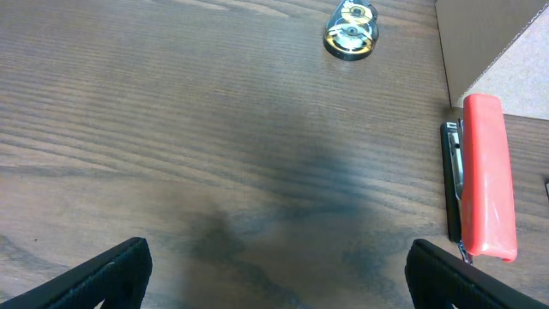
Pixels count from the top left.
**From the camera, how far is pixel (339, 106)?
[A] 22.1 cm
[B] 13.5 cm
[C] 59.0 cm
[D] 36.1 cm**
A

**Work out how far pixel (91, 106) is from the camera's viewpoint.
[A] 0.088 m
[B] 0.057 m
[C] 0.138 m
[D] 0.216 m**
D

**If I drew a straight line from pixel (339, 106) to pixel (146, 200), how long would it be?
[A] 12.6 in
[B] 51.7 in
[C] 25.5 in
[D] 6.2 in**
D

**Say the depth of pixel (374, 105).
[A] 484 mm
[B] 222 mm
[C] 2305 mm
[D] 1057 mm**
B

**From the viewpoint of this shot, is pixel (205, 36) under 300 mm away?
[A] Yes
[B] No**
A

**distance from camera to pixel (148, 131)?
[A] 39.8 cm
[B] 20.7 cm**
B

